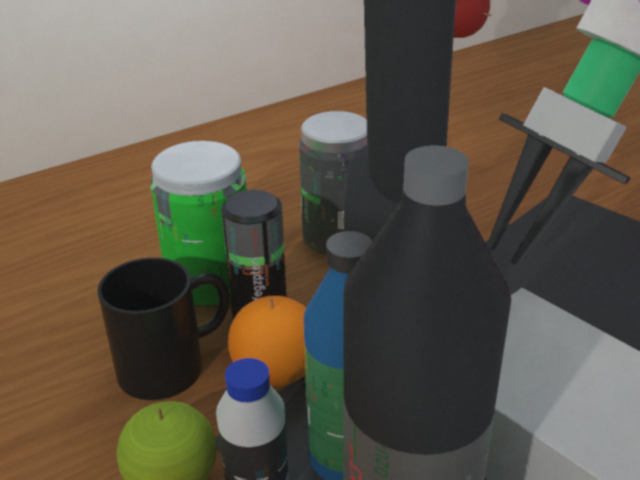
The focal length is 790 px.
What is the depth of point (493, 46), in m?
1.351
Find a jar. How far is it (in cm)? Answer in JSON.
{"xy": [195, 207], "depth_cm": 70.9}
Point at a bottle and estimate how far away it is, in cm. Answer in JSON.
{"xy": [424, 334], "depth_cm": 38.1}
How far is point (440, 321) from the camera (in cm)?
38.0
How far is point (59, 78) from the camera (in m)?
0.974
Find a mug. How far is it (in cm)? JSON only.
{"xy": [159, 334], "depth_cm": 63.8}
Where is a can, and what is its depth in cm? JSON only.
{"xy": [253, 247], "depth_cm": 67.9}
